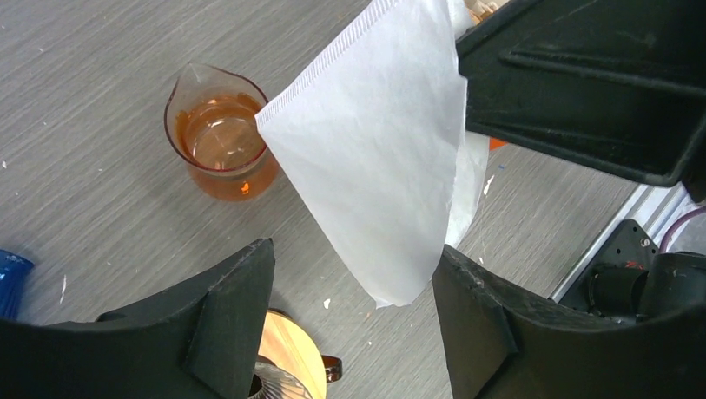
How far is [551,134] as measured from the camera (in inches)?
4.40

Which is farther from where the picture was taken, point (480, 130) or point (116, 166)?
point (116, 166)

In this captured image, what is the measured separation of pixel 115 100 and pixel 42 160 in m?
0.084

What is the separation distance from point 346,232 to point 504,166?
0.362 metres

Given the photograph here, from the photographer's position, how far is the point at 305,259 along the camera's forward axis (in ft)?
1.277

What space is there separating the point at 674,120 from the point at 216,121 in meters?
0.363

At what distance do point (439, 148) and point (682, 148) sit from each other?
62 mm

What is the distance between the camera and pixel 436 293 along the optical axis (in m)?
0.139

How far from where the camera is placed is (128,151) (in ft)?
1.185

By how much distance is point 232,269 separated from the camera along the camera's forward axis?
0.109 meters

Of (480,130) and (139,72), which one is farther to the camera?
(139,72)

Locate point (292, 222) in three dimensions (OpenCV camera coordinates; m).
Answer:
(-0.063, 0.024, 0.390)

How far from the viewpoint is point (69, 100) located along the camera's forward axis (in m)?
0.355

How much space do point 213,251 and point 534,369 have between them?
0.351m

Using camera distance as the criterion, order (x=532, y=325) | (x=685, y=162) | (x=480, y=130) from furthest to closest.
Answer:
(x=480, y=130) → (x=685, y=162) → (x=532, y=325)

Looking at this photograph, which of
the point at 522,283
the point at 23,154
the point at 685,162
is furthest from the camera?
the point at 522,283

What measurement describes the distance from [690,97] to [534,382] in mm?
79

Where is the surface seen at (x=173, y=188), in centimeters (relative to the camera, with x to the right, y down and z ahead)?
(-17.5, -1.1, 36.7)

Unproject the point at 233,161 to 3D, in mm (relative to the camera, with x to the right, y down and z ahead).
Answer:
(-121, -38, 382)

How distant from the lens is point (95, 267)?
0.345 m

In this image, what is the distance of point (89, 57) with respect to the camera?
36.2 cm

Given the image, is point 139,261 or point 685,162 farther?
point 139,261

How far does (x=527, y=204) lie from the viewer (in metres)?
0.457
